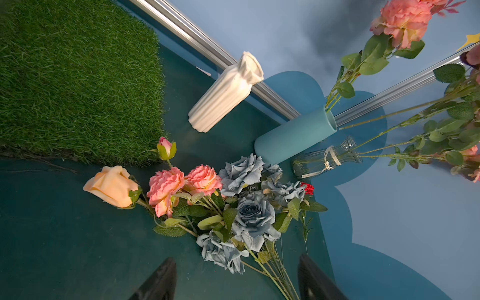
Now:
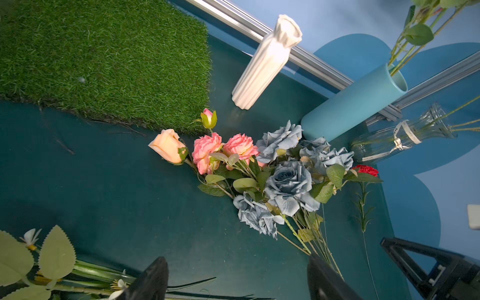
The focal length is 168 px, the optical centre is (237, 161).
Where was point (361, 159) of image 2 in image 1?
[301, 176]
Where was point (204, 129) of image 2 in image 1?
[160, 160]
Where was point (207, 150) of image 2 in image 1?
[168, 190]
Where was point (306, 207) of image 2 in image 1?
[269, 238]
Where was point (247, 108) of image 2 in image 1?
[206, 131]
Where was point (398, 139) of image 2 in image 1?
[327, 162]
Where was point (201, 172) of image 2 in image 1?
[159, 214]
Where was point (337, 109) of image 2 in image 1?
[286, 137]
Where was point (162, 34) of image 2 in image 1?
[99, 35]
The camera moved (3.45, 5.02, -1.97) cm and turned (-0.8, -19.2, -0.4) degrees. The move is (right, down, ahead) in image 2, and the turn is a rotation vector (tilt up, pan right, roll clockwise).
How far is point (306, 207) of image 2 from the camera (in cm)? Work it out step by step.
Match in image 1: (269, 238)
Lens distortion: small, but non-square pixels can throw off triangulation
Depth by eye ≈ 28.6 cm
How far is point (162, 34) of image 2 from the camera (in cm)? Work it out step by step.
Match in image 1: (99, 35)
Lens distortion: small, but non-square pixels can throw off triangulation
Depth by eye ≈ 35.0 cm
